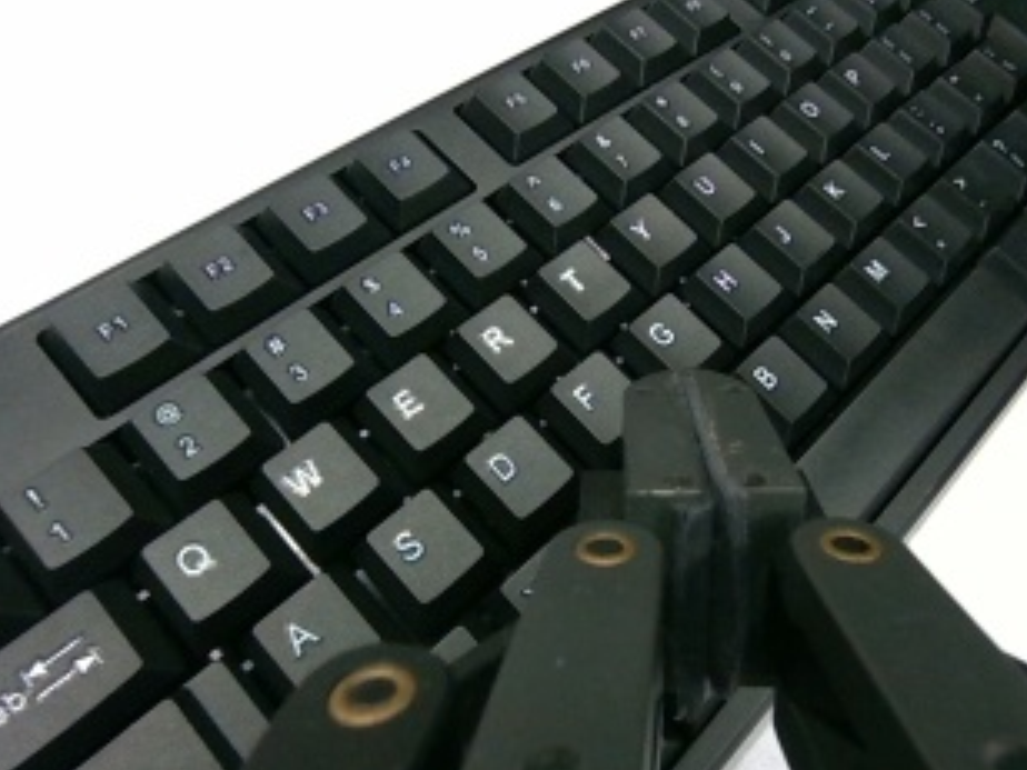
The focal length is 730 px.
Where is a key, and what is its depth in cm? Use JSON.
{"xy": [75, 521], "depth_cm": 10.2}
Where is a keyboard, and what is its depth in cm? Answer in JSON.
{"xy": [841, 231], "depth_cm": 15.5}
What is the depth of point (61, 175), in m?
0.151
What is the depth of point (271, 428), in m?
0.116
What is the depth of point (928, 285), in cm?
15.2
